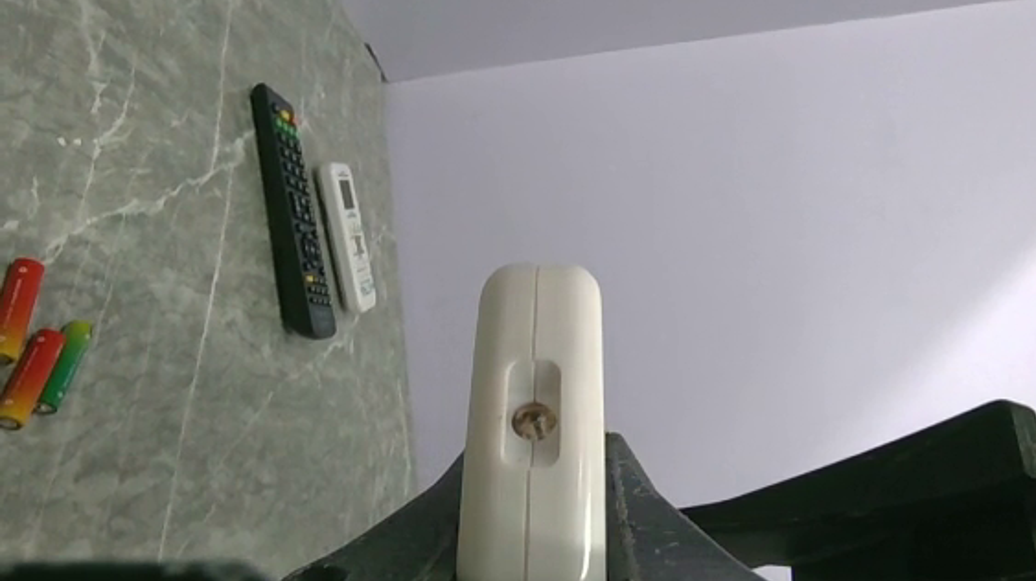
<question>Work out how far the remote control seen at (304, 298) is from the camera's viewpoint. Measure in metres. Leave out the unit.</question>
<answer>0.512</answer>
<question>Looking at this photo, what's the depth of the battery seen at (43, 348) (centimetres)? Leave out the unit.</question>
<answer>28.2</answer>
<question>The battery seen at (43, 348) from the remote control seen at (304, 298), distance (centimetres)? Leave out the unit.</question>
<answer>23.4</answer>
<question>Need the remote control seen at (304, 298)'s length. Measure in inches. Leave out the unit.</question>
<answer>7.3</answer>
